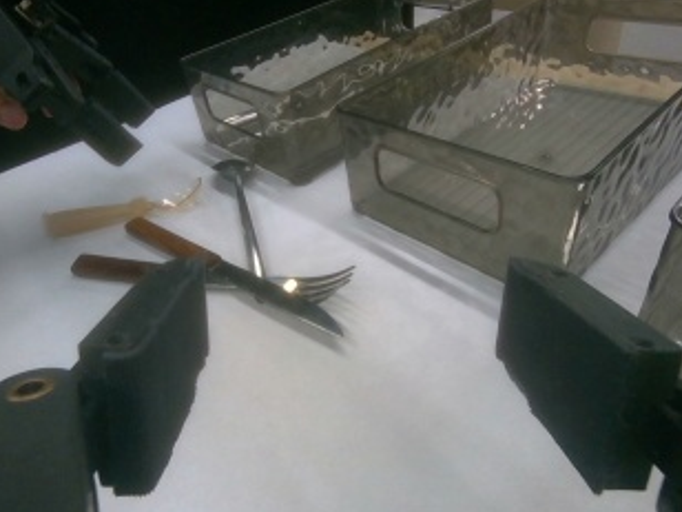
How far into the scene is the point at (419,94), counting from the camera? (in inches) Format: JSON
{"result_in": 13.7}
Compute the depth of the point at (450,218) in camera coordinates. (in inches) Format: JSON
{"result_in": 10.8}
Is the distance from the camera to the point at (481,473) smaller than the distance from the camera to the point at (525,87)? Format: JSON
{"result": true}
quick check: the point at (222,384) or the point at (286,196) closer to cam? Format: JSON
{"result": "point at (222,384)"}
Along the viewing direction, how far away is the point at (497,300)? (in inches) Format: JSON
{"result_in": 10.4}
